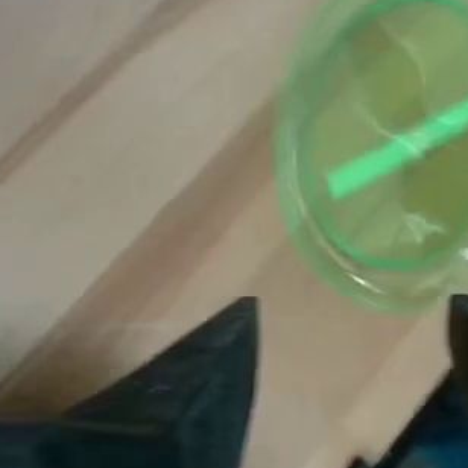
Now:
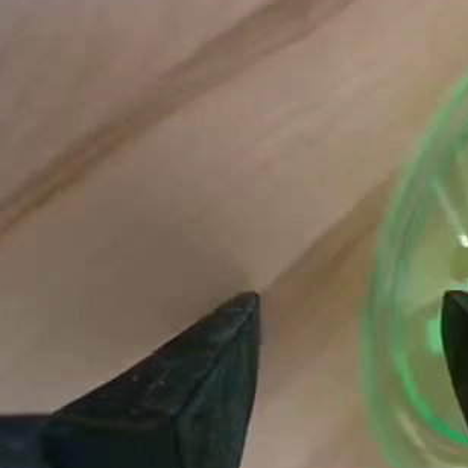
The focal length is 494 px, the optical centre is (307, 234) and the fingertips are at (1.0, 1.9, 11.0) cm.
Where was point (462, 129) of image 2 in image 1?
[323, 52]
